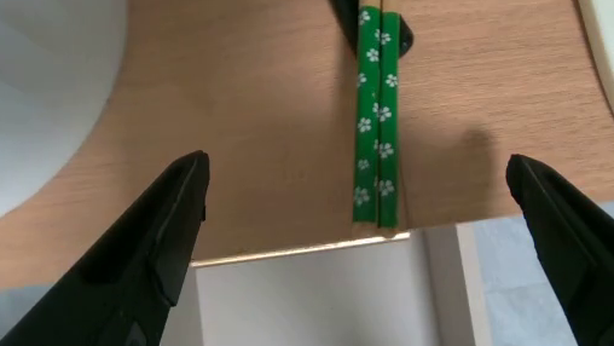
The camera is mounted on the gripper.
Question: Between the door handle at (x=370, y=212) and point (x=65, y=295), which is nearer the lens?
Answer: not found

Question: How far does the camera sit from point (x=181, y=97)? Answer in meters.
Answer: roughly 0.159 meters

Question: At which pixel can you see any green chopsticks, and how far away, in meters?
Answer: (x=377, y=115), 0.141 meters

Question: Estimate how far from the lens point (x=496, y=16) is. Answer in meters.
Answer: roughly 0.167 meters

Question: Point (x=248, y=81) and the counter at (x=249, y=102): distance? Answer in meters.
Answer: roughly 0.009 meters

